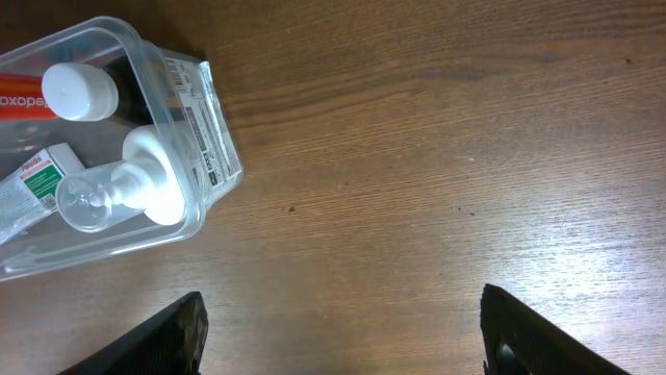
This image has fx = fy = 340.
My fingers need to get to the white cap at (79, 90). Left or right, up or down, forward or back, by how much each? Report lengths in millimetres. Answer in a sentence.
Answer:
The arm brings its fingertips to the white cap at (79, 90) by translating the gripper 133 mm left, 44 mm up and 109 mm forward.
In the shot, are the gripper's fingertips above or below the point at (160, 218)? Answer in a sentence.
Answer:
In the shot, the gripper's fingertips are below the point at (160, 218).
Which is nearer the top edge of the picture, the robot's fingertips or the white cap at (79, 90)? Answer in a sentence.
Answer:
The white cap at (79, 90) is closer to the top edge than the robot's fingertips.
